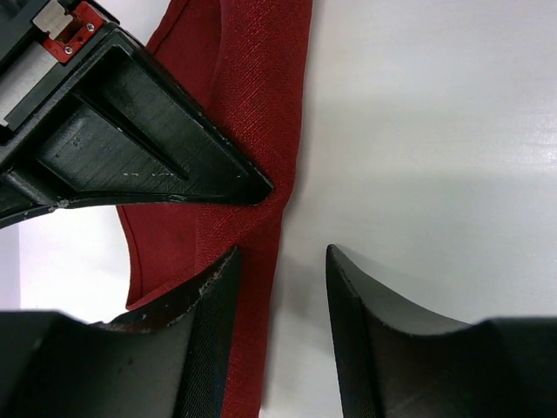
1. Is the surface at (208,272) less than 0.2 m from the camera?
Yes
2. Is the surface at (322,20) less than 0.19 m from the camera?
Yes
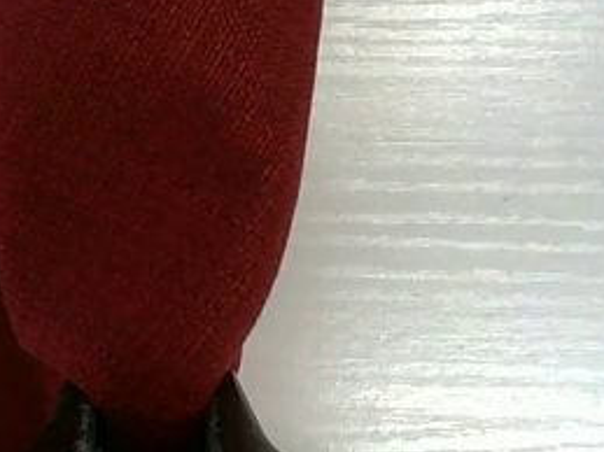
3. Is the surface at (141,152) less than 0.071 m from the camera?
No
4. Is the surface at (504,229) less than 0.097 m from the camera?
No
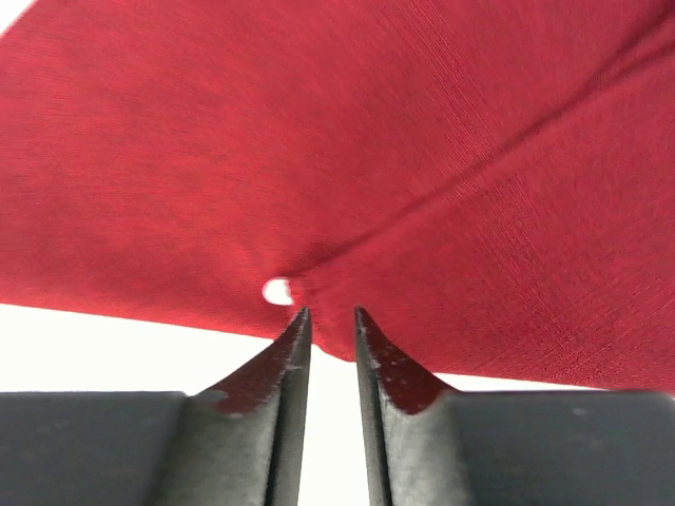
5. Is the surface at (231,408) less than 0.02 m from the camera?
No
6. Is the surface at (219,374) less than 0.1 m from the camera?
No
